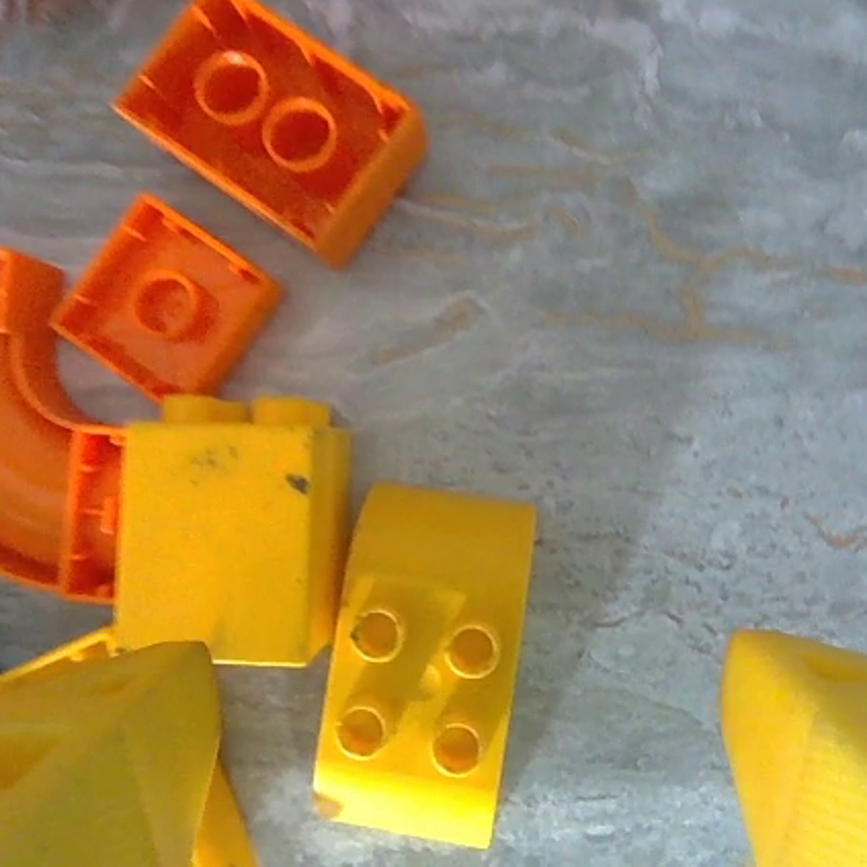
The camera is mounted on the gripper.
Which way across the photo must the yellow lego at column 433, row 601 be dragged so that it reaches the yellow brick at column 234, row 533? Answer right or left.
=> left
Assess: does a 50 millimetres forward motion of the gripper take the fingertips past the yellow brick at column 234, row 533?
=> yes
